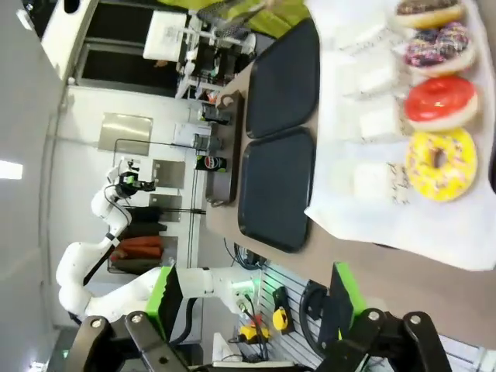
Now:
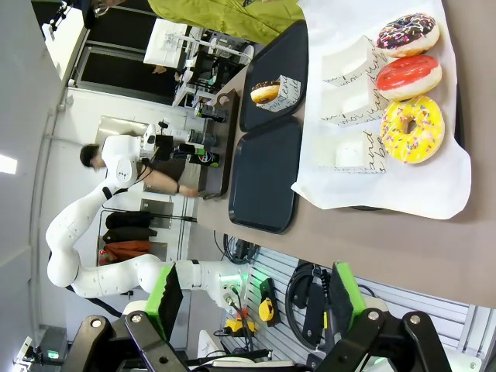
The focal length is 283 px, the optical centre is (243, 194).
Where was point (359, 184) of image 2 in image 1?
[379, 215]
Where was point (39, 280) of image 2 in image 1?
[52, 282]
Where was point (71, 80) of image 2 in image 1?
[71, 79]
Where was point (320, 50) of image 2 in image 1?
[333, 58]
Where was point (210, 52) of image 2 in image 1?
[211, 43]
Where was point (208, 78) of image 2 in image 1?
[211, 69]
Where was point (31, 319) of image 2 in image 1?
[45, 320]
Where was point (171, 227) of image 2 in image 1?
[181, 220]
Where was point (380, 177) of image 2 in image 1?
[404, 212]
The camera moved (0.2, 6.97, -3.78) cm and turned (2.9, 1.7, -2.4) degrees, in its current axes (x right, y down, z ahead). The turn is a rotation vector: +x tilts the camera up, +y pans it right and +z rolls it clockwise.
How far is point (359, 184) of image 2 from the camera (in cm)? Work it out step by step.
In image 1: (379, 215)
Lens distortion: too large to triangulate
Depth by eye: about 39.4 cm
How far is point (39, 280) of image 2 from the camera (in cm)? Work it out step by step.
In image 1: (52, 282)
Lens distortion: too large to triangulate
Depth by eye: about 356.6 cm
